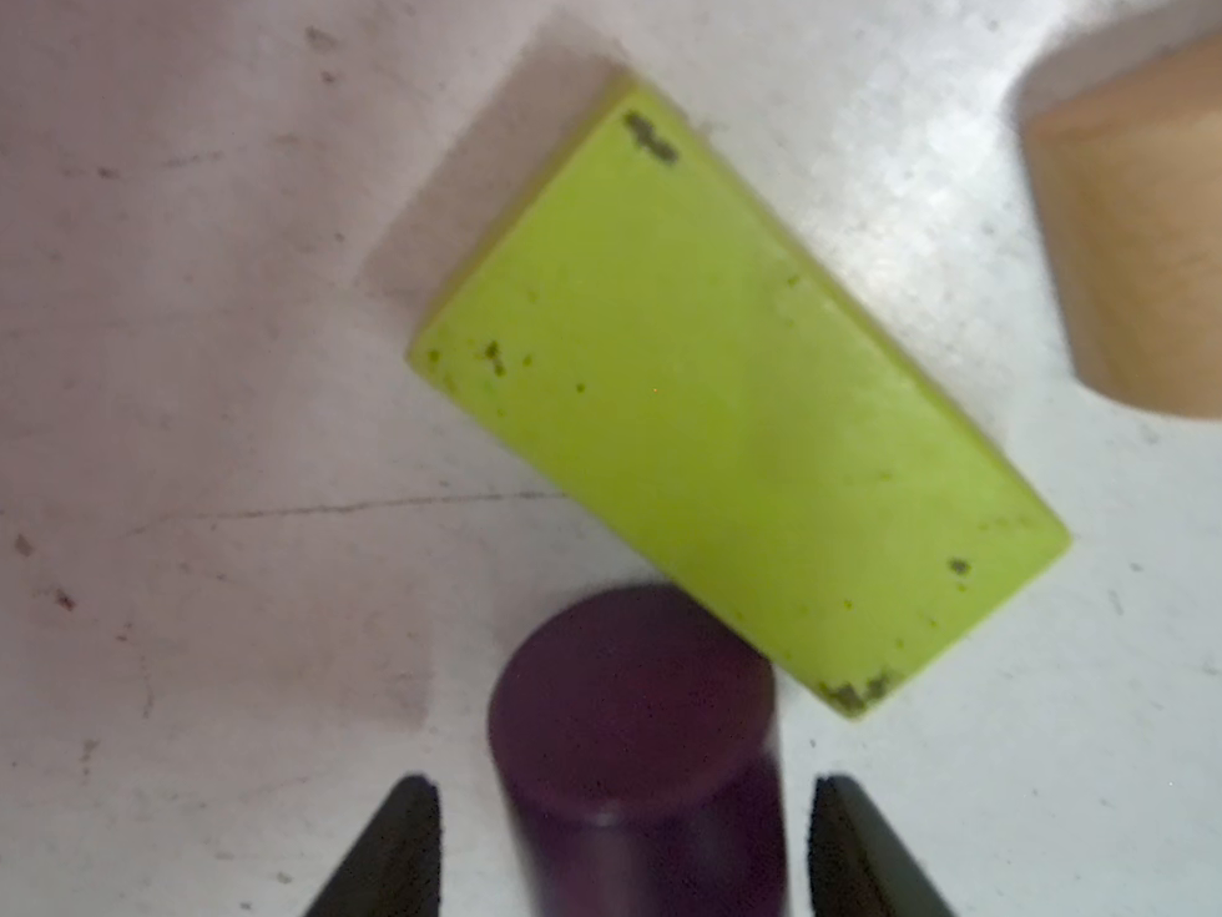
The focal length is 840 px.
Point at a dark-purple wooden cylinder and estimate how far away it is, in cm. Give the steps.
Location: (630, 699)
Edge pixels: (525, 868), (785, 846)
Apparent size = √((785 − 525)² + (868 − 846)²) = 261 px
Real size ≈ 2.5 cm
Distance from the camera = focal length × real size ÷ apparent size = 840 × 2.5 ÷ 261 = 8.0 cm
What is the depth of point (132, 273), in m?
0.08
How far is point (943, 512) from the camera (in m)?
0.08
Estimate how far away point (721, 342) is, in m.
0.07
